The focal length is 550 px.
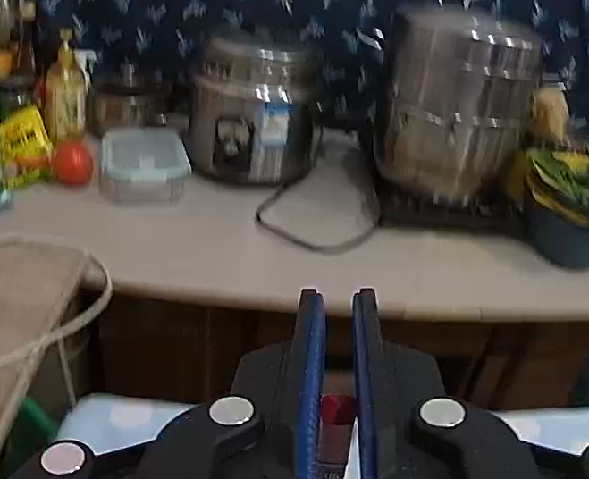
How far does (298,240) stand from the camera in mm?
882

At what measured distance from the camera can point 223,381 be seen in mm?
1014

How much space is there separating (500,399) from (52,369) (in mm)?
861

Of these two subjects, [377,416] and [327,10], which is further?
[327,10]

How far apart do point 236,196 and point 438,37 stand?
1.467 feet

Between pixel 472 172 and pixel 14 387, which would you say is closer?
pixel 14 387

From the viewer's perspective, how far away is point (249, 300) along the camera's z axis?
0.751m

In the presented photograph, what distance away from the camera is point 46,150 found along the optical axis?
0.940 meters

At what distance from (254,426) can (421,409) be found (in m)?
0.027

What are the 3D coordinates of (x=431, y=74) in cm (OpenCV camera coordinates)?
(22.1, -26.5, 84.2)

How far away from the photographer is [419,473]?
0.252ft

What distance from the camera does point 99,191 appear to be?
932mm

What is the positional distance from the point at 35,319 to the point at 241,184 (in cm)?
51.5

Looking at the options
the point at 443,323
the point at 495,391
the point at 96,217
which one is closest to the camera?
the point at 96,217

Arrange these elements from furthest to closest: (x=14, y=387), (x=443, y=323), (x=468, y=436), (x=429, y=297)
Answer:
(x=443, y=323) → (x=429, y=297) → (x=14, y=387) → (x=468, y=436)

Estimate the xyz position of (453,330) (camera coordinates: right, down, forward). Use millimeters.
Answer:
(278, 166, 941)

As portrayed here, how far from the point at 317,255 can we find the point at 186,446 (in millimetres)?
781

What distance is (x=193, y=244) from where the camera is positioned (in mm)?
841

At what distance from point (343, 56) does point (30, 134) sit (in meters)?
0.693

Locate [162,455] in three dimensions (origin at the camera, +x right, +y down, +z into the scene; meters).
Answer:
(-0.020, 0.033, 0.077)

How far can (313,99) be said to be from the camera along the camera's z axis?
0.991m

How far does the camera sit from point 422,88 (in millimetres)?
860

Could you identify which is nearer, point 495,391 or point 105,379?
point 105,379
